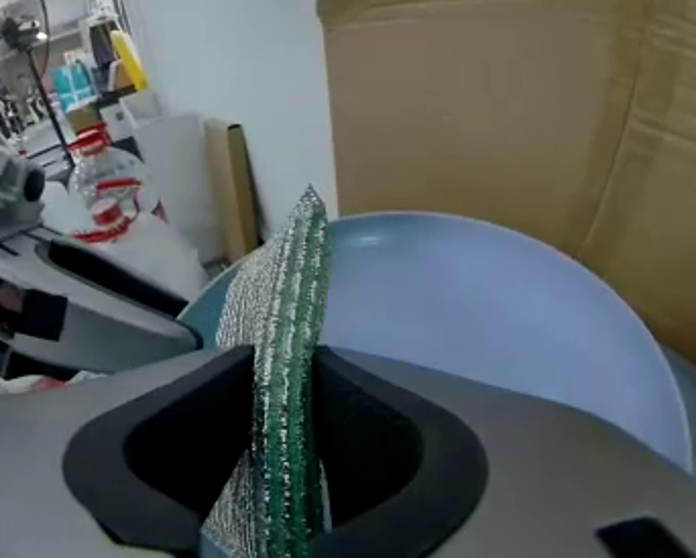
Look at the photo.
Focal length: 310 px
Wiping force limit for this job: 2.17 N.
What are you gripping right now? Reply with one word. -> Sponge
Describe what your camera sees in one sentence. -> A gripper holds a silver and green scrubbing sponge upright in front of a round bluish plate, with brown cardboard behind it and a cluttered work area with clear plastic bottles to the left.
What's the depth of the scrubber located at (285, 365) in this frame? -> The scrubber located at (285, 365) sits about 10.1 centimetres away.
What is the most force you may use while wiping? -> 2.17 N
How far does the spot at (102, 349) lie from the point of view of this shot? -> The depth is 10.4 centimetres.
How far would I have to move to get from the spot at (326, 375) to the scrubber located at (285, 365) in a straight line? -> I get 1.3 centimetres.
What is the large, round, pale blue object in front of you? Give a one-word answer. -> Plate
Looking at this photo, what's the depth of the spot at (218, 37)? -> That's 46.2 centimetres.
